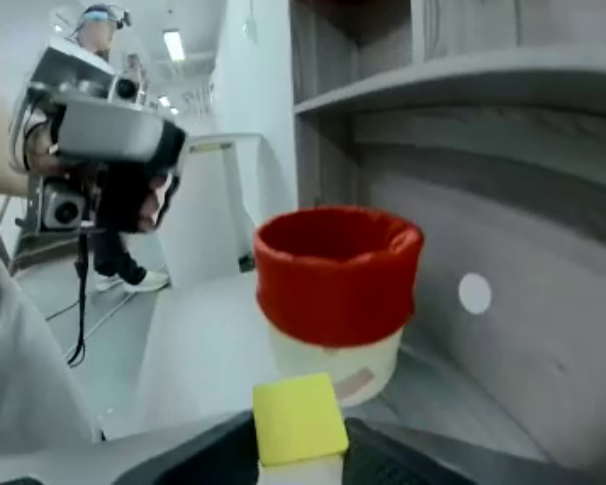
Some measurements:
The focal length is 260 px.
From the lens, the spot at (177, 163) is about 128 mm away.
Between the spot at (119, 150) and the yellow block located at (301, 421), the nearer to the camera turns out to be the yellow block located at (301, 421).
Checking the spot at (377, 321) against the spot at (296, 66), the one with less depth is the spot at (377, 321).
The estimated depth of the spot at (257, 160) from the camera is 1529 mm.
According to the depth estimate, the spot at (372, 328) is 226 mm from the camera.
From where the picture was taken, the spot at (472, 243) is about 287 mm away.
